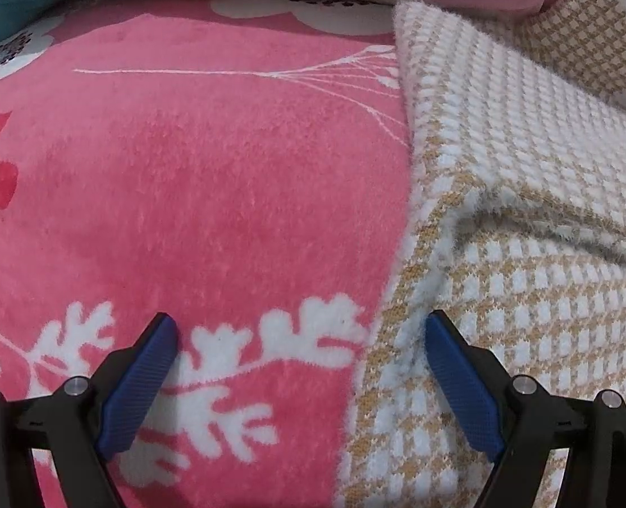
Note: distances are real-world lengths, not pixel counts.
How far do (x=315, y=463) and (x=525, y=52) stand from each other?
349 millimetres

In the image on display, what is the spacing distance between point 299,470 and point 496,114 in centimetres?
19.7

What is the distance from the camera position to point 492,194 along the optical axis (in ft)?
0.406

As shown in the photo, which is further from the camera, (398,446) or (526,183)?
(526,183)

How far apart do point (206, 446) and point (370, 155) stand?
14.7cm

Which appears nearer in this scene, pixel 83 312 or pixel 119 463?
pixel 119 463

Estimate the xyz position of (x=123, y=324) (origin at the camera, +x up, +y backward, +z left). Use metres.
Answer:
(-0.029, -0.120, 0.074)

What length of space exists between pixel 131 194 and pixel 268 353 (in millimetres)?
100

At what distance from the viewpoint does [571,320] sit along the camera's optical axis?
0.110 meters

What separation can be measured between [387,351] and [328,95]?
15.6cm

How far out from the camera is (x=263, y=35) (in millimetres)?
241

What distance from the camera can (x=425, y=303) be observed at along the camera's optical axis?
114mm

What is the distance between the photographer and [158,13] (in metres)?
0.268

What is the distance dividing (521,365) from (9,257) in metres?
0.237

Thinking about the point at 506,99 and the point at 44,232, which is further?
the point at 506,99

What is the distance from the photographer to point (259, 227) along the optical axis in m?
0.142

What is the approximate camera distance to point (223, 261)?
135 mm

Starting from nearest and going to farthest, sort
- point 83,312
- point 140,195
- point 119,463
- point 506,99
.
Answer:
point 119,463
point 83,312
point 140,195
point 506,99

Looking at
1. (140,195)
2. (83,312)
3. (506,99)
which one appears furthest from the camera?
(506,99)

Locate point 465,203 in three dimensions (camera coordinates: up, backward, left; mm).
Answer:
(18, -120, -57)

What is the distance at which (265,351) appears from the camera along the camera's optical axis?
11.9 cm

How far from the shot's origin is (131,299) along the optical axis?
125mm

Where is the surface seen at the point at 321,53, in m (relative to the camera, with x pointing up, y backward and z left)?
(0.148, -0.226, -0.007)
